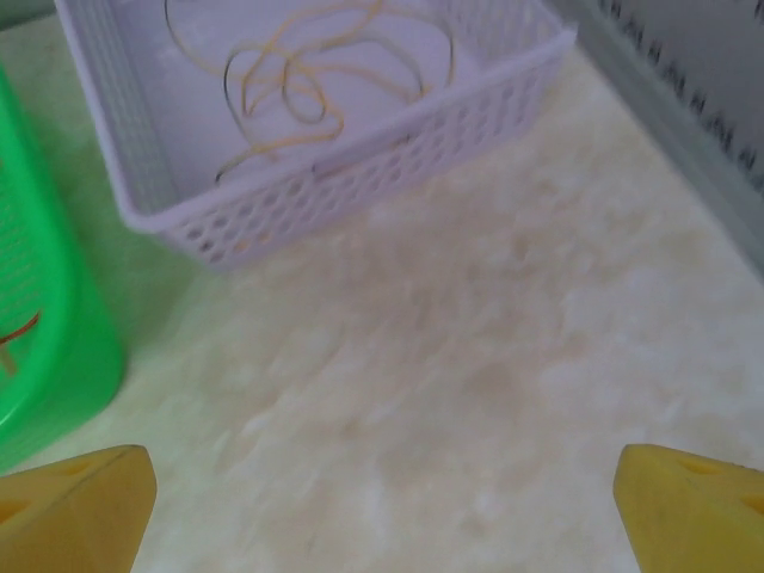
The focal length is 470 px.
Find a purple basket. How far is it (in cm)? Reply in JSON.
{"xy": [394, 155], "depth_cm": 26.5}
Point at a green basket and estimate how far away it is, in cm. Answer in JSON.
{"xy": [48, 346], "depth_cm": 18.3}
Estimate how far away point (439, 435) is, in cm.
24.9
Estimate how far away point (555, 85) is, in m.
0.336
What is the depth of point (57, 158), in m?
0.353
